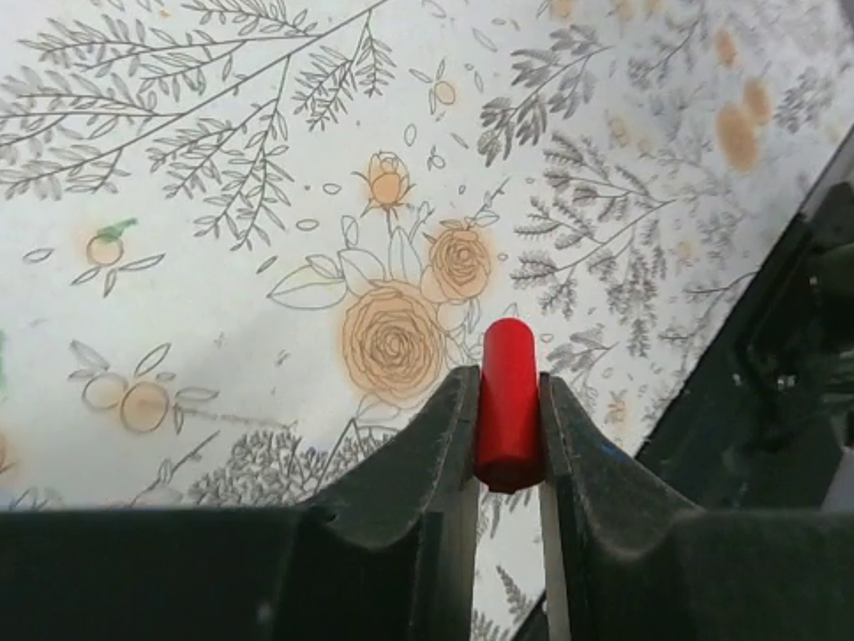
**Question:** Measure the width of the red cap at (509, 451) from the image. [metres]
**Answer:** around 0.010 metres

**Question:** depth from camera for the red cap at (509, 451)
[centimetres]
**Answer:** around 11.5 centimetres

